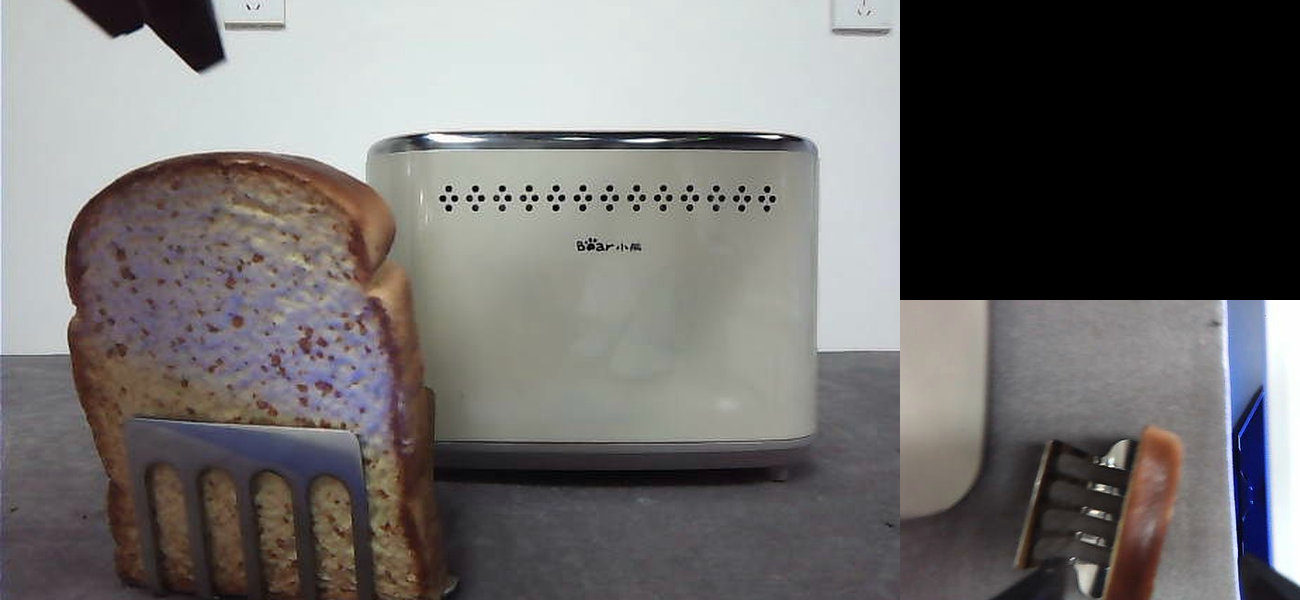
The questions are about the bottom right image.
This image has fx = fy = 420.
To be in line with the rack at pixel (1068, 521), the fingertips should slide 6.4 cm to the left.
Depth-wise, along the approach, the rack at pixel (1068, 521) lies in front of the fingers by 17.7 cm.
